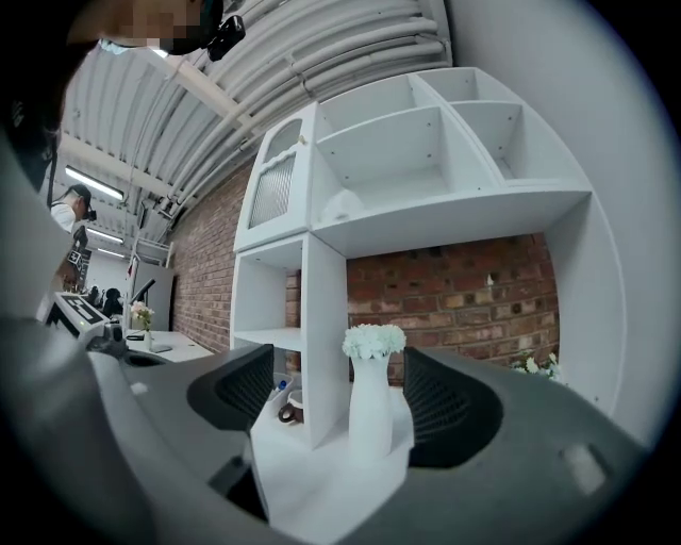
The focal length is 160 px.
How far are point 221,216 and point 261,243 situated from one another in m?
1.268

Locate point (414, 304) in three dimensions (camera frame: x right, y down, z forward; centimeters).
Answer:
(25.6, 11.8, 50.4)

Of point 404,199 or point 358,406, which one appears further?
point 404,199

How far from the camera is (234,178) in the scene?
1.343m

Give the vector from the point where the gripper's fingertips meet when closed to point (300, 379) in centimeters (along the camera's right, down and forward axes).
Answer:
(-13.0, 34.6, 40.5)

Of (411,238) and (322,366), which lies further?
(411,238)

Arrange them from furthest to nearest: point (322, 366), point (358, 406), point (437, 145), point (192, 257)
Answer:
point (192, 257)
point (437, 145)
point (322, 366)
point (358, 406)

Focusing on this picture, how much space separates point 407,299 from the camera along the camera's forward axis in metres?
0.518

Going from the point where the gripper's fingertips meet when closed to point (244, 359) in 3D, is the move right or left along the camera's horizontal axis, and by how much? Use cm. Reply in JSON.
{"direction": "left", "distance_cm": 3.7}

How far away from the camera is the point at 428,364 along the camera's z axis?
0.063m

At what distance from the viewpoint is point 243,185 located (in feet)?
3.926

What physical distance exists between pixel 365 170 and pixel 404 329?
1.916 ft

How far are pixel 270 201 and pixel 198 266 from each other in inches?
57.00

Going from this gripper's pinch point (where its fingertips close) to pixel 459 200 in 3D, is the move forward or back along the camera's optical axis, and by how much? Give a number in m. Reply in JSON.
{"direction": "forward", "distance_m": 0.127}

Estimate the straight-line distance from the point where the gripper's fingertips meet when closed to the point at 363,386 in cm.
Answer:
24.7

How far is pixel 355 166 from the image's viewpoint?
0.519m

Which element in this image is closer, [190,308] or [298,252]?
[298,252]

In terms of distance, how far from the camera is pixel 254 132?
107.0cm

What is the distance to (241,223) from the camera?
478mm

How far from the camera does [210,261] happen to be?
3.846 feet

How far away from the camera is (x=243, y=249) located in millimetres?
448

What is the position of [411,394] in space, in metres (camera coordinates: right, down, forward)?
(0.041, 0.071, 0.073)

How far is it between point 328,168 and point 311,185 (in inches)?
7.02

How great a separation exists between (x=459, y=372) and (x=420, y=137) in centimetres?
60.0

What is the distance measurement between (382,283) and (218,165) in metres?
1.956

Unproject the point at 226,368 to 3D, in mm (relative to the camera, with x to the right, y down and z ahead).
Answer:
(-45, 40, 51)

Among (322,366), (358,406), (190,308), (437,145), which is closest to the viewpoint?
(358,406)
